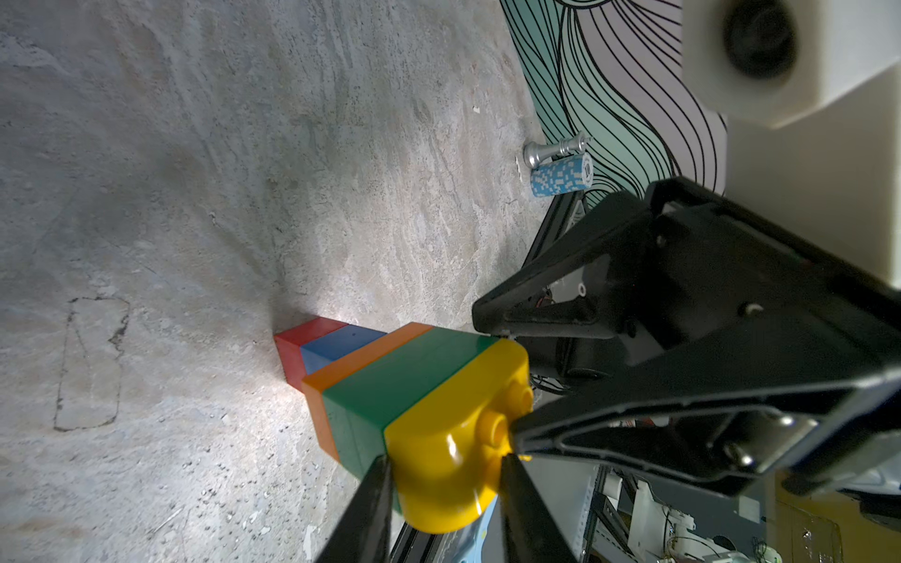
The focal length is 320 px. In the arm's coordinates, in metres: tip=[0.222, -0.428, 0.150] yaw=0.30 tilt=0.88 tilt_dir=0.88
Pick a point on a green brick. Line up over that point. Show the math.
Green brick: at (367, 399)
Going straight down, the gripper lands at: (445, 466)
Gap right in the image ~ -0.010 m
Gap up in the image ~ 0.016 m
Image right, in the arm's axes = (cos(yaw), sin(yaw)) = (cos(0.30), sin(0.30)) = (0.955, 0.296)
Image up, in the arm's axes = (-sin(yaw), cos(yaw)) = (-0.296, 0.955)
Move = gap right * image right + gap up * image up = -0.010 * (0.955, 0.296) + 0.016 * (-0.296, 0.955) = (-0.014, 0.012) m
Goal = tip + move = (0.222, -0.428) + (-0.014, 0.012) = (0.208, -0.416) m
Length of the move = sqrt((-0.014)**2 + 0.012**2) = 0.018 m
Lined up to begin with (within 0.02 m)? 0.018 < 0.02, so yes
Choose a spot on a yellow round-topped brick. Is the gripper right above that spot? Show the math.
Yellow round-topped brick: at (448, 438)
Going straight down, the gripper lands at: (445, 466)
Gap right in the image ~ -0.006 m
Gap up in the image ~ 0.012 m
Image right, in the arm's axes = (cos(yaw), sin(yaw)) = (cos(0.30), sin(0.30)) = (0.955, 0.296)
Image up, in the arm's axes = (-sin(yaw), cos(yaw)) = (-0.296, 0.955)
Move = gap right * image right + gap up * image up = -0.006 * (0.955, 0.296) + 0.012 * (-0.296, 0.955) = (-0.009, 0.010) m
Goal = tip + move = (0.222, -0.428) + (-0.009, 0.010) = (0.213, -0.418) m
Length of the move = sqrt((-0.009)**2 + 0.010**2) = 0.013 m
Lined up (within 0.02 m)? 0.013 < 0.02, so yes
